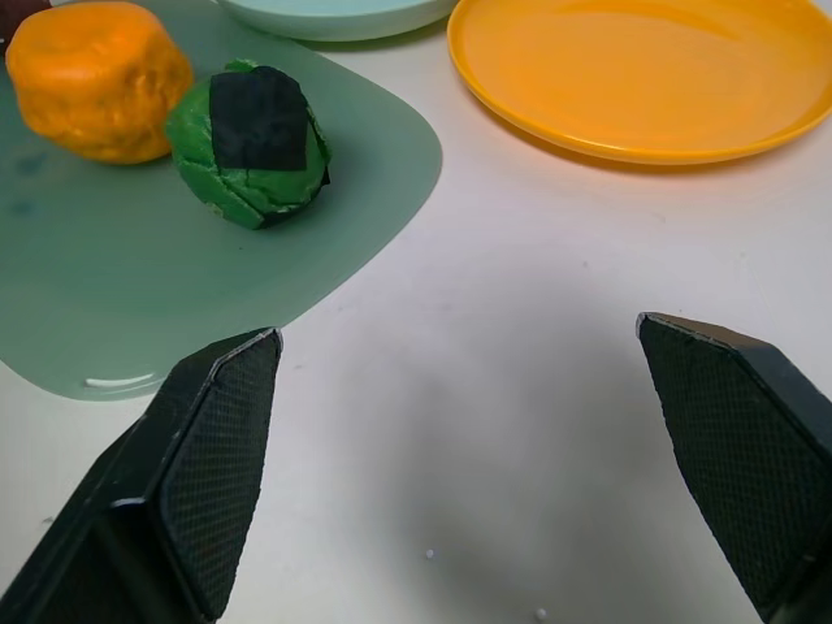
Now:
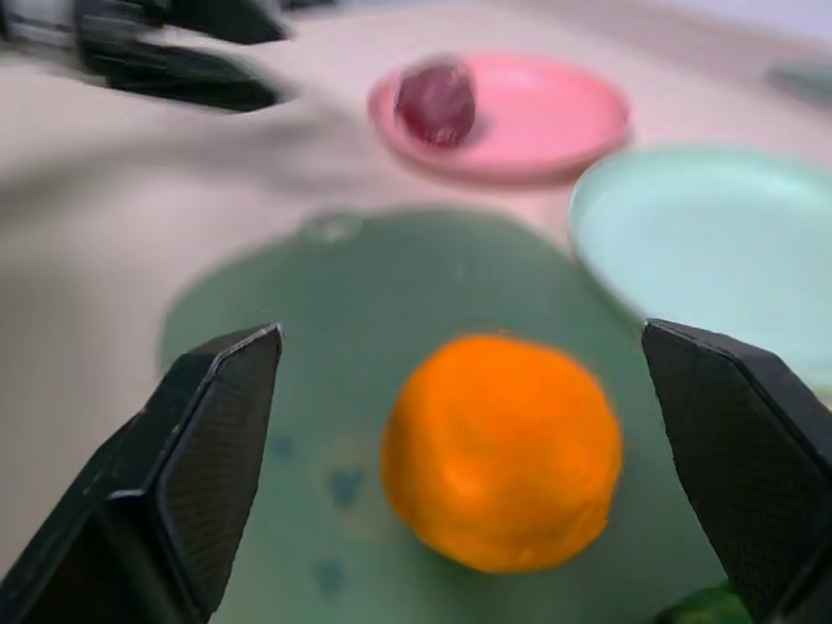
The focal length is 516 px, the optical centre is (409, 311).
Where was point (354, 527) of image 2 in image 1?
[40, 182]
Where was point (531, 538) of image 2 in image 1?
[110, 104]
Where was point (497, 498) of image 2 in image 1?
[73, 77]
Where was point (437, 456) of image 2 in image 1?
[28, 64]
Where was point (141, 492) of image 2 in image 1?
on the gripper
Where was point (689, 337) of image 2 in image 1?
on the gripper
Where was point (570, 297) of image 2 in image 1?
[215, 33]
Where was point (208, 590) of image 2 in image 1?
on the gripper
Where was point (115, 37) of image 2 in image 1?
out of view
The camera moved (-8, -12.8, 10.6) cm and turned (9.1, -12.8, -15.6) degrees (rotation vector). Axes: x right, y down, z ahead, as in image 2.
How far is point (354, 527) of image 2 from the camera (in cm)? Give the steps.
Same point in image 1: (40, 182)
Lens distortion: small
Without the rotation = (40, 182) rotated by (-9.1, 12.8, 15.6) degrees = (230, 209)
Shift in y = 209 − 527 = -318 px
Pixels from centre = 209 − 311 = -102 px
Depth = (focal length × move down − pixels from centre × move ahead) / shift = (516 × (-12.8) − (-102) × 10.6) / (-318) = (-6604.8 − (-1081.2)) / (-318) = -5523.6 / (-318) = 17.4 cm
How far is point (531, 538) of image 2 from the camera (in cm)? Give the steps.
Same point in image 1: (110, 104)
Lens distortion: small
Without the rotation = (110, 104) rotated by (-9.1, 12.8, 15.6) degrees = (304, 159)
Shift in y = 159 − 538 = -379 px
Pixels from centre = 159 − 311 = -152 px
Depth = (focal length × move down − pixels from centre × move ahead) / shift = (516 × (-12.8) − (-152) × 10.6) / (-379) = (-6604.8 − (-1611.2)) / (-379) = -4993.6 / (-379) = 13.2 cm
